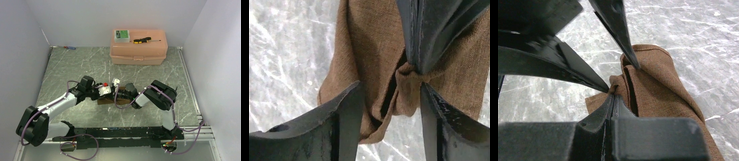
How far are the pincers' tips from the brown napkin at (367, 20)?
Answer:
About 0.072 m.
